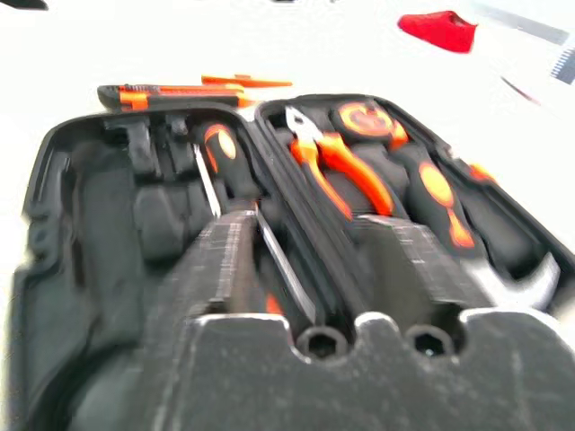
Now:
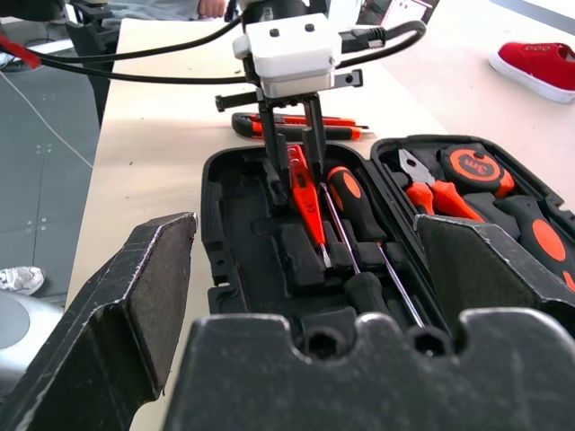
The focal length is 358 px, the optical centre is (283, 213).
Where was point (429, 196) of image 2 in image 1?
[315, 151]
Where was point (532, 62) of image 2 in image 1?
[425, 30]
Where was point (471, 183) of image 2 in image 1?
[361, 137]
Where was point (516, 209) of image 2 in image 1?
[406, 159]
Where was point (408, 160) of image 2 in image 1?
[295, 118]
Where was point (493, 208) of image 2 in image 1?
[383, 159]
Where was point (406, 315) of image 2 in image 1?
[280, 275]
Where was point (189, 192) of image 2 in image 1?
hidden
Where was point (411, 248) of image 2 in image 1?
[288, 203]
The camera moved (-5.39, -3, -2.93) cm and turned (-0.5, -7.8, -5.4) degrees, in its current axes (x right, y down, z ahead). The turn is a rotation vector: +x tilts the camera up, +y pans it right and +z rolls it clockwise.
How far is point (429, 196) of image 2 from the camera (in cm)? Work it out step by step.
In image 1: (315, 151)
Lens distortion: small
Corrected for the turn = (315, 151) rotated by (0.5, 7.8, 5.4) degrees = (371, 152)
Parallax in x = 371 − 429 = -58 px
Pixels from centre = 371 − 283 = 88 px
Depth = (focal length × move right − pixels from centre × move ahead) / parallax = (358 × (-5.39) − 88 × (-2.93)) / (-58) = (-1929.62 − (-257.84)) / (-58) = -1671.78 / (-58) = 28.8 cm
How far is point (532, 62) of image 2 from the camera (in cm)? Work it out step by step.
In image 1: (425, 30)
Lens distortion: small
Corrected for the turn = (425, 30) rotated by (0.5, 7.8, 5.4) degrees = (504, 31)
Parallax in y = 31 − 62 = -31 px
Pixels from centre = 31 − 213 = -182 px
Depth = (focal length × move down − pixels from centre × move ahead) / parallax = (358 × (-3) − (-182) × (-2.93)) / (-31) = (-1074 − 533.26) / (-31) = -1607.26 / (-31) = 51.8 cm
